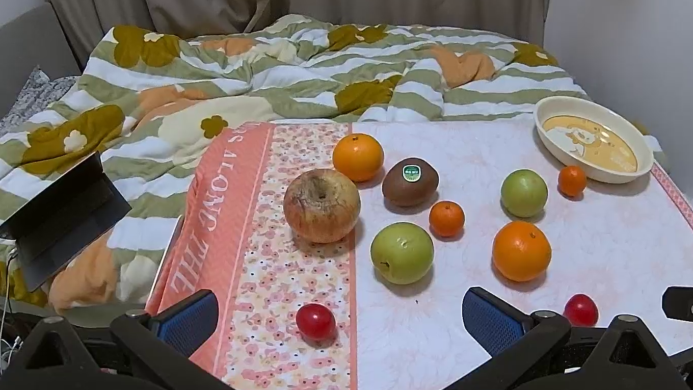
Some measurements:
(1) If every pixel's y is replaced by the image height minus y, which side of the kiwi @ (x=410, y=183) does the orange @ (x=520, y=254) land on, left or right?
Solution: right
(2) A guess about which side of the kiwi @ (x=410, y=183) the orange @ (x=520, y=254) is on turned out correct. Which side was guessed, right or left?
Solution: right
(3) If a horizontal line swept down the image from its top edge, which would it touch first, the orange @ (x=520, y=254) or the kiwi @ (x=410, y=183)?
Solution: the kiwi
